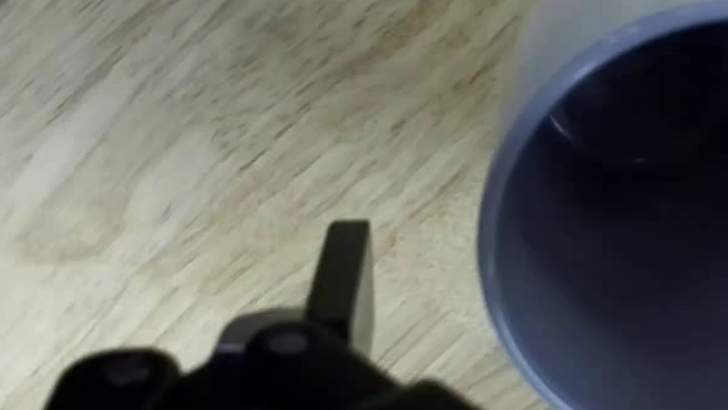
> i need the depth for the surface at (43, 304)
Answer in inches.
It's 12.8 in away.
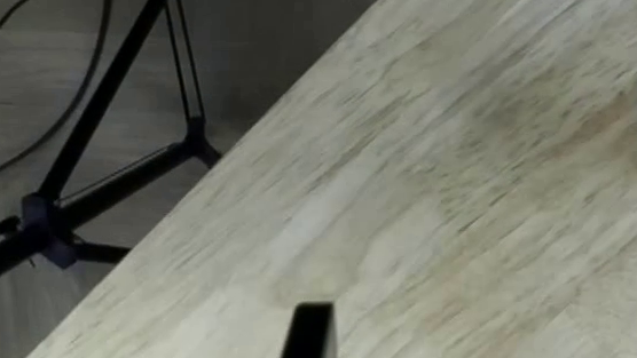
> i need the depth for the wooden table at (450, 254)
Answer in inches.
It's 13.2 in away.
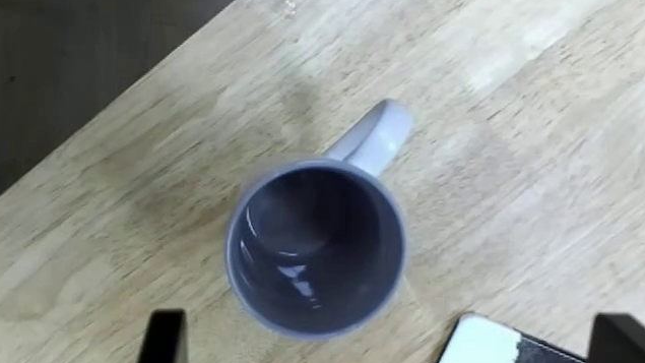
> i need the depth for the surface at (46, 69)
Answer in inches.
It's 43.2 in away.
